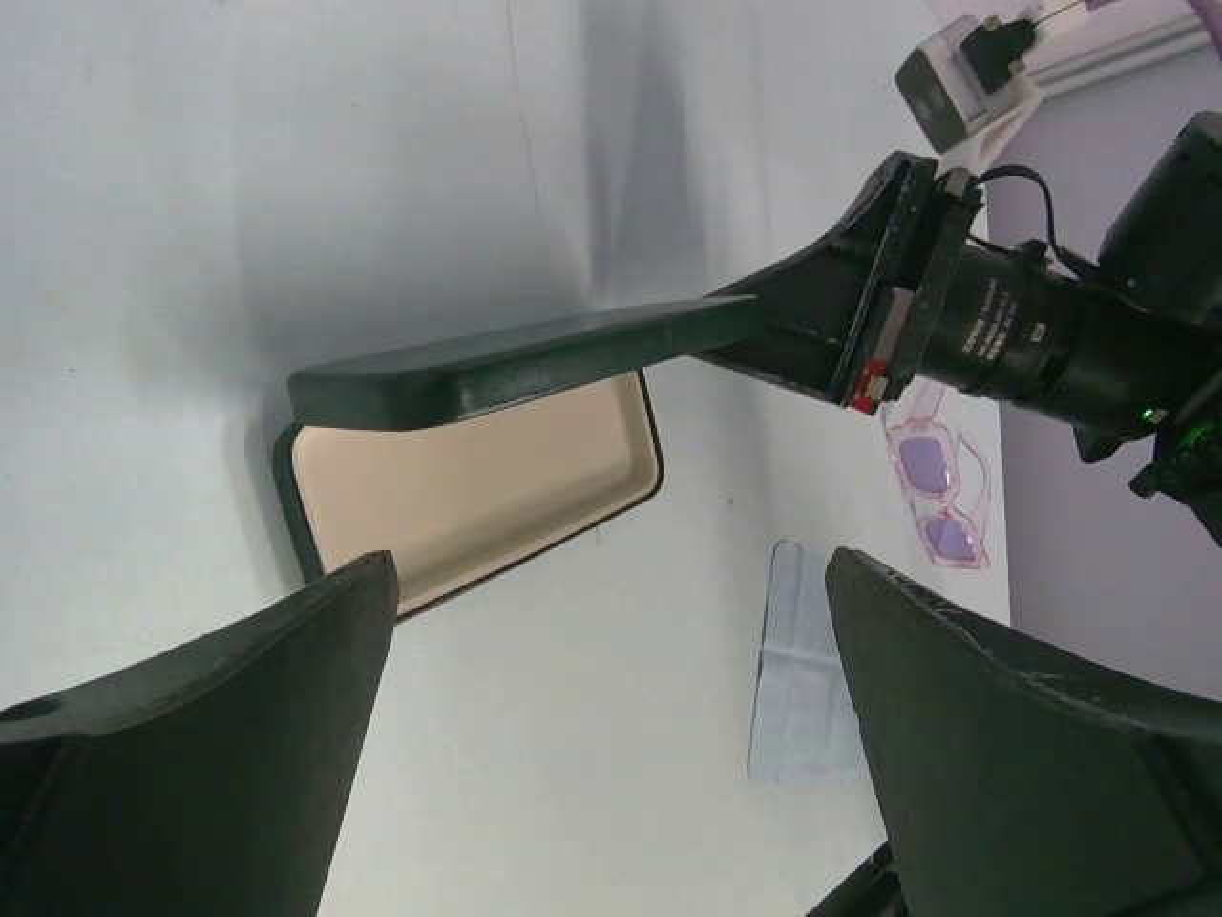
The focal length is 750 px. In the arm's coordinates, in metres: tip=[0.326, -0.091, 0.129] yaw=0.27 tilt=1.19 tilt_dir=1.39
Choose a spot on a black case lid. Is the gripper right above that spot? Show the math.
Black case lid: at (440, 383)
Spot straight below the gripper: (332, 550)
Offset right in the image ≈ -0.017 m, after correcting for the viewing angle (in raw pixels, the point is right of the landing spot)
Offset up in the image ≈ 0.038 m
Image right, in the arm's axes = (cos(yaw), sin(yaw)) = (cos(0.27), sin(0.27)) = (0.964, 0.267)
Image up, in the arm's axes = (-sin(yaw), cos(yaw)) = (-0.267, 0.964)
Move = offset right * image right + offset up * image up = -0.017 * (0.964, 0.267) + 0.038 * (-0.267, 0.964) = (-0.027, 0.032) m
New position = tip + move = (0.326, -0.091) + (-0.027, 0.032) = (0.299, -0.059) m
Length of the move = sqrt((-0.027)^2 + 0.032^2) = 0.042 m
Lined up (within 0.02 m)? 0.042 >= 0.02, so no
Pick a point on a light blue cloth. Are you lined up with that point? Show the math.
Light blue cloth: at (804, 730)
Spot straight below the gripper: (332, 550)
Offset right in the image ≈ 0.304 m
Offset up in the image ≈ -0.110 m
Image right, in the arm's axes = (cos(yaw), sin(yaw)) = (cos(0.27), sin(0.27)) = (0.964, 0.267)
Image up, in the arm's axes = (-sin(yaw), cos(yaw)) = (-0.267, 0.964)
Move = offset right * image right + offset up * image up = 0.304 * (0.964, 0.267) + (-0.110) * (-0.267, 0.964) = (0.322, -0.025) m
New position = tip + move = (0.326, -0.091) + (0.322, -0.025) = (0.648, -0.116) m
Length of the move = sqrt(0.322^2 + (-0.025)^2) = 0.323 m
Lined up (within 0.02 m)? 0.323 >= 0.02, so no
